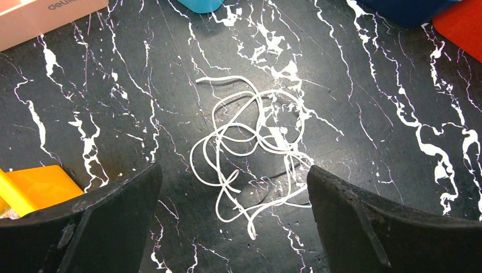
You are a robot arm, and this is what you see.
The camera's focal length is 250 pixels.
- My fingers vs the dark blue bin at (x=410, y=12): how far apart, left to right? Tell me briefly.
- Probably 175 millimetres to the right.
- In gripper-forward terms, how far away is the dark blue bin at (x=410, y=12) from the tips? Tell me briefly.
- 168 millimetres.
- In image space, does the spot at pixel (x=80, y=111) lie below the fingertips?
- No.
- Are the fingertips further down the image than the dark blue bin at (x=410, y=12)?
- Yes.
